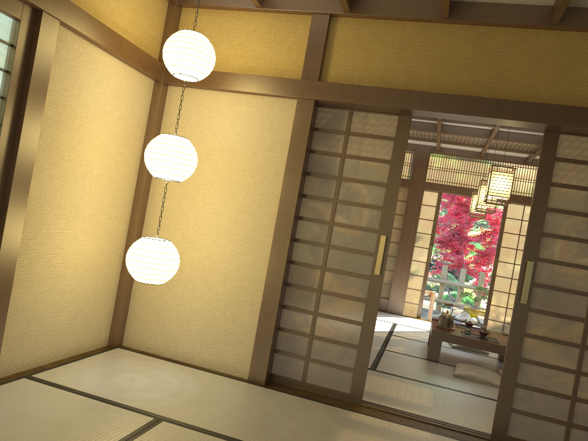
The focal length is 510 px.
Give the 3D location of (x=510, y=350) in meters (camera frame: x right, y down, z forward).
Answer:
(1.54, 0.92, 3.61)

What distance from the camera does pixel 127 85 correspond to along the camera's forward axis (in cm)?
389

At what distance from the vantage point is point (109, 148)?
3820mm

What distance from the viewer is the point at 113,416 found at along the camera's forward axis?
2893 millimetres

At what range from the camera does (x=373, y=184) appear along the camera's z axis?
12.9 ft

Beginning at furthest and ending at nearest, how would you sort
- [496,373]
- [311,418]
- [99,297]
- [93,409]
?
[496,373]
[99,297]
[311,418]
[93,409]

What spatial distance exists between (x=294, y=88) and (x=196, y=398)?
7.75ft

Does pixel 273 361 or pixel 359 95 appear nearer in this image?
pixel 359 95

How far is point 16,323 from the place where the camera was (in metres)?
3.23

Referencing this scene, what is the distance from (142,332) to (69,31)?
2371 millimetres

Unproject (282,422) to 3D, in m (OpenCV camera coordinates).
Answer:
(-0.07, 1.28, 3.24)

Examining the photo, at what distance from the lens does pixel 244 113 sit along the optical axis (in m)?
4.11

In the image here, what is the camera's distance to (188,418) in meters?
3.05

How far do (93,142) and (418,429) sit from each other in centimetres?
305

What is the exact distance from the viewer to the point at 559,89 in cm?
351

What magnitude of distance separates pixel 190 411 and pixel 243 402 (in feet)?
1.42

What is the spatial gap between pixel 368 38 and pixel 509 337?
2428mm

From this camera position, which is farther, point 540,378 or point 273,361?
point 273,361

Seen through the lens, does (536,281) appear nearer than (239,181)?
Yes

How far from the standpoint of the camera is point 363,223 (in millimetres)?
3943

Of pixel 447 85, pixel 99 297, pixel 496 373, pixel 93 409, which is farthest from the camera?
pixel 496 373

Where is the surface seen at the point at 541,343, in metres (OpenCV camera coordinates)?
(1.73, 0.86, 3.57)

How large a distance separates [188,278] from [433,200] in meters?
5.90
